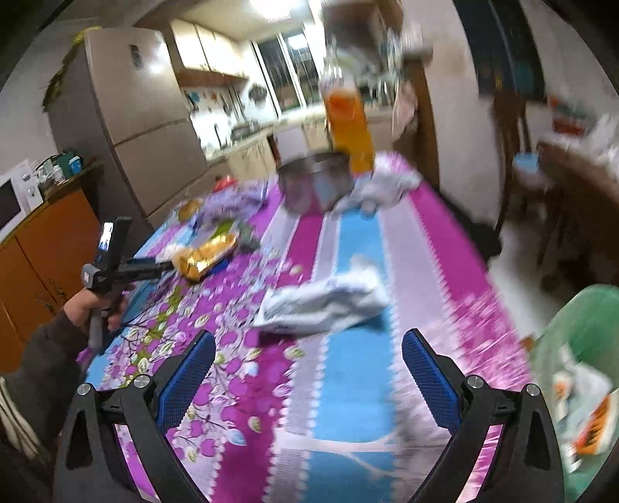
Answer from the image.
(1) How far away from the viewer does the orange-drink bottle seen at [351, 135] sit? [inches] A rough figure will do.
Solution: 18 inches.
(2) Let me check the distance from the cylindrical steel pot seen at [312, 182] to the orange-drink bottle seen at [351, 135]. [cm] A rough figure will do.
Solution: 19 centimetres.
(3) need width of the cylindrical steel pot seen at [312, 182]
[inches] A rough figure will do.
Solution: 5 inches.
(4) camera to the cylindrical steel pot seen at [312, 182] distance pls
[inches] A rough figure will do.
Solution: 14 inches.
